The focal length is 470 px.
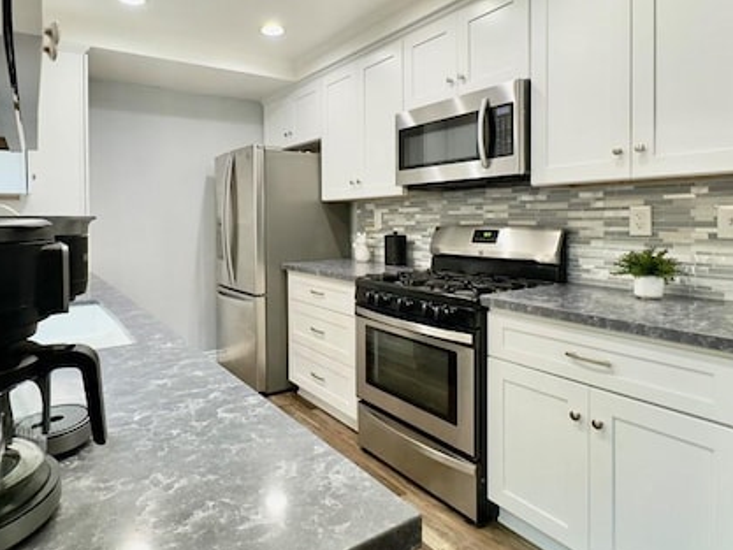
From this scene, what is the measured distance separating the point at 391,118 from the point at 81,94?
1.89m

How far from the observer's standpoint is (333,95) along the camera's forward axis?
3.21 meters

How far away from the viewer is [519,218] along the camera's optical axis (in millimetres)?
2527

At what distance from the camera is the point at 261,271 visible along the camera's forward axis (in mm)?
3288

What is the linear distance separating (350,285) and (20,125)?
1967mm

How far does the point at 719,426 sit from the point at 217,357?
3233mm

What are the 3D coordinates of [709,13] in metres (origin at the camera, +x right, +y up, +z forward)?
(1.09, 0.86, 1.62)

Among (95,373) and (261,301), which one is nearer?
(95,373)

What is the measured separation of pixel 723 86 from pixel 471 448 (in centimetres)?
154

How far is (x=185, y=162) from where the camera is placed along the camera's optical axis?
368cm

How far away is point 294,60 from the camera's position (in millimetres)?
3427

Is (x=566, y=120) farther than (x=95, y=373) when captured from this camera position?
Yes

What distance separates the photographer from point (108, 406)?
33.5 inches

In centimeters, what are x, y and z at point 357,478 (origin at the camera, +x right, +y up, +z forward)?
(-2, -27, 67)

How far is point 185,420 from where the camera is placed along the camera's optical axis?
81 cm

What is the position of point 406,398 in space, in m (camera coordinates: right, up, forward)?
(0.16, -0.56, 2.33)

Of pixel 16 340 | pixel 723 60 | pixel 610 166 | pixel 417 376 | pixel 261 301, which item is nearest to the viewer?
pixel 16 340

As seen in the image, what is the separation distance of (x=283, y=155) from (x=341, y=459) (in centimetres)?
286

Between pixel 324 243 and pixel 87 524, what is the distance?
123 inches

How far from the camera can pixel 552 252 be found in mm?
2326

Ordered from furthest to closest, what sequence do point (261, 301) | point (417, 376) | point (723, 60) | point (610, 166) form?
point (261, 301) > point (417, 376) > point (610, 166) > point (723, 60)

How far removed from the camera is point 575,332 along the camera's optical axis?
1726 millimetres

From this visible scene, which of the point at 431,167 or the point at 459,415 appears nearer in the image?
the point at 459,415
